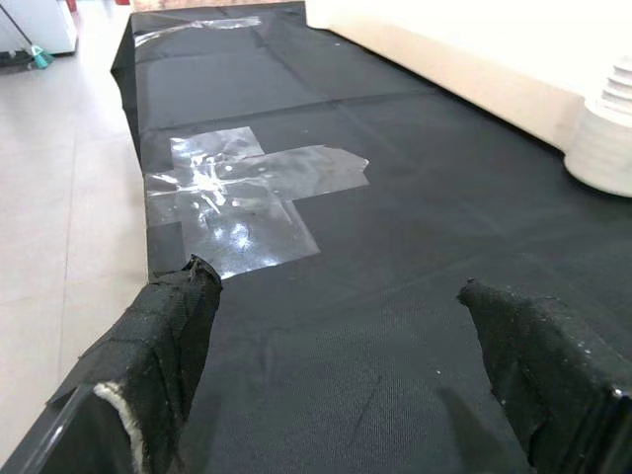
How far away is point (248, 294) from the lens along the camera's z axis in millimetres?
205

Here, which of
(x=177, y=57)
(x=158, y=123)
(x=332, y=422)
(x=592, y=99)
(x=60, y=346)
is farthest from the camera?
(x=60, y=346)

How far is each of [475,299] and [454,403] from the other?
0.265ft

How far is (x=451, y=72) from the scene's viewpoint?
1.372 ft

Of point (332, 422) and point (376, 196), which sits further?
point (376, 196)

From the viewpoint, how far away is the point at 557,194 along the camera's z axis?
11.07 inches

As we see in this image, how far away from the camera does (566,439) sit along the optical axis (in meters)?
0.067

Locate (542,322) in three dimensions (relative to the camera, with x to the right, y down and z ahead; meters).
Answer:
(0.042, 0.016, 0.075)

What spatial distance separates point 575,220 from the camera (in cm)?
25.9

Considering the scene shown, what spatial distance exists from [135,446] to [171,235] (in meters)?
0.189

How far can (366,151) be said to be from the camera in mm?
329

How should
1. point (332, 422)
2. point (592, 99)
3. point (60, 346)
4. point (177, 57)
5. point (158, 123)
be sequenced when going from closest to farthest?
point (332, 422) < point (592, 99) < point (158, 123) < point (177, 57) < point (60, 346)

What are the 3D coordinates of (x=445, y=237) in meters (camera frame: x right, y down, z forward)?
(0.076, 0.000, 0.244)

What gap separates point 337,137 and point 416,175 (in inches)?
3.28

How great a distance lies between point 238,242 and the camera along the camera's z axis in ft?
0.777

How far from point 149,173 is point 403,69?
0.347 meters

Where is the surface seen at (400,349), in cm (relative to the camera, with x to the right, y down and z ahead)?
(3.6, 5.1, 18.2)

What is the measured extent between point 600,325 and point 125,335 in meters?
0.215

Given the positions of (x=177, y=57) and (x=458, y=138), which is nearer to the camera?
(x=458, y=138)

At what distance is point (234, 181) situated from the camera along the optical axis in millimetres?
288

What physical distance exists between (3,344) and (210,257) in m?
0.983

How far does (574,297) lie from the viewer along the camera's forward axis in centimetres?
20.8
